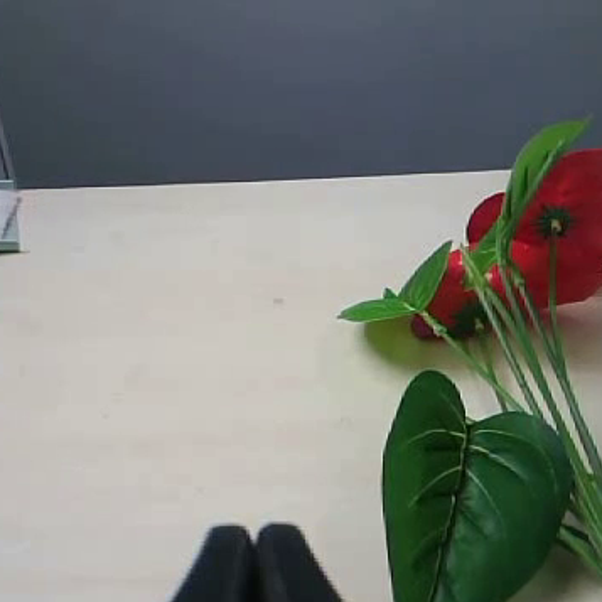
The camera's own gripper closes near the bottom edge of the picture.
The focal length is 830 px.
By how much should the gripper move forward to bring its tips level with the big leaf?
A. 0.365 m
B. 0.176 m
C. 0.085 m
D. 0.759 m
B.
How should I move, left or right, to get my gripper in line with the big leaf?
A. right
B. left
A.
